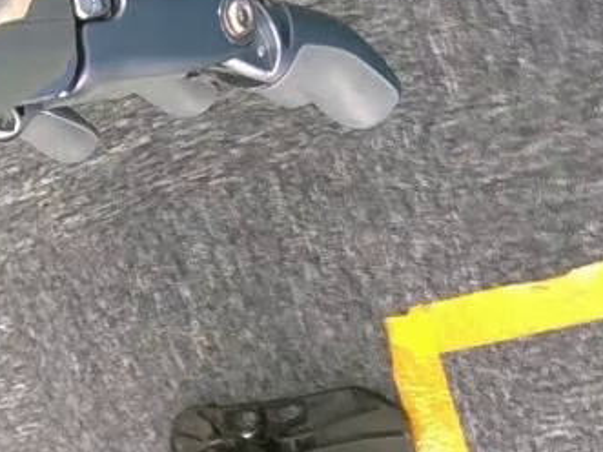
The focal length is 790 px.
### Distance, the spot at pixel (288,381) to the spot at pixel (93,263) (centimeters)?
Approx. 16.5 cm.

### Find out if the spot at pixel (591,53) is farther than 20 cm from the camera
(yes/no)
Yes.

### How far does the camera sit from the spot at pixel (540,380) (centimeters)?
Approx. 49.8 cm.

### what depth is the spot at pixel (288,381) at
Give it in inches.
Approx. 21.3 in.

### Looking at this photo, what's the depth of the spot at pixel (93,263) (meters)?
Approx. 0.564 m.

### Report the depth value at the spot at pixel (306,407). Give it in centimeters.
Approx. 52.9 cm.

